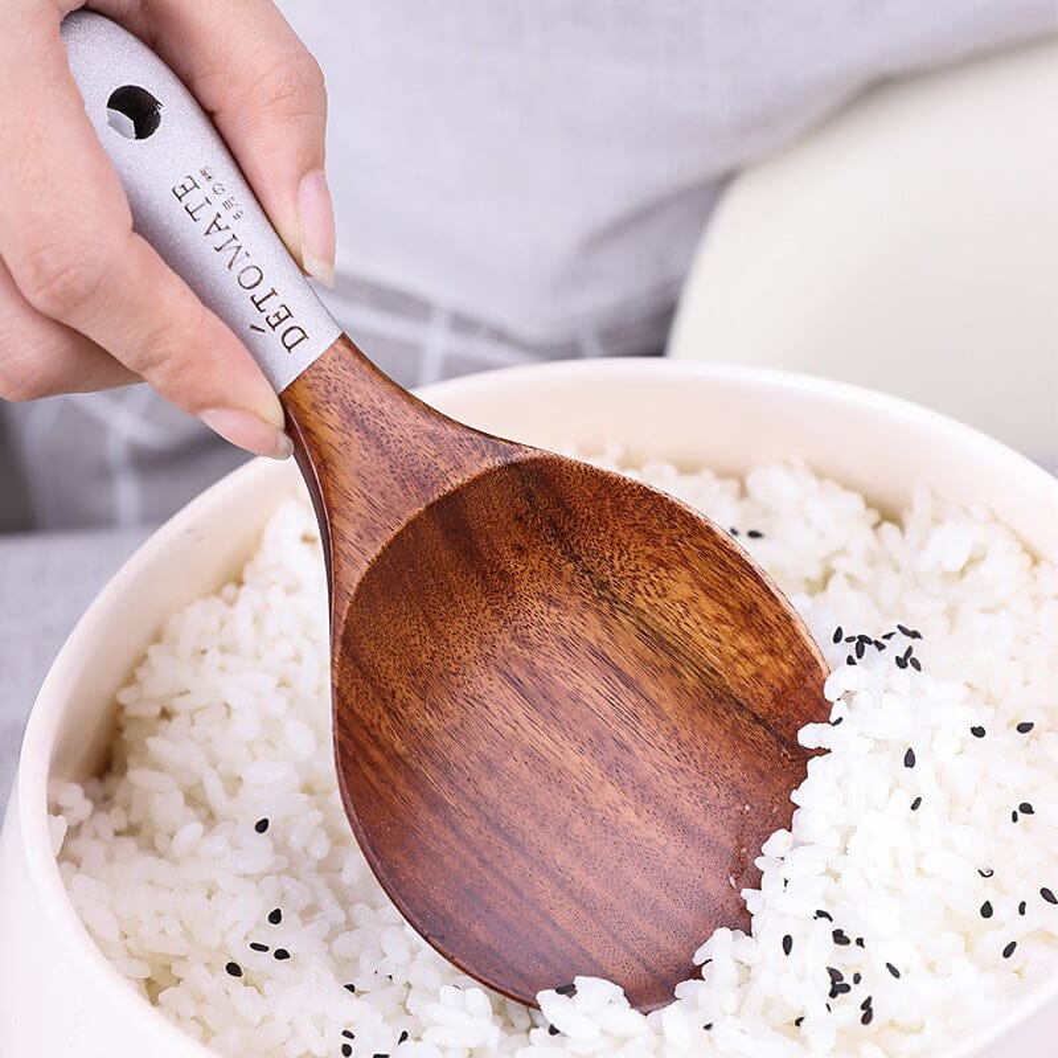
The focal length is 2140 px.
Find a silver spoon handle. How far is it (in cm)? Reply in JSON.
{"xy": [195, 199], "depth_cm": 33.5}
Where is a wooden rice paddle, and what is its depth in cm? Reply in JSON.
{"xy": [492, 624], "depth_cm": 36.8}
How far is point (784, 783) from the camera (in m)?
0.360
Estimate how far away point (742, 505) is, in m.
0.410
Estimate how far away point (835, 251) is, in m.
0.471
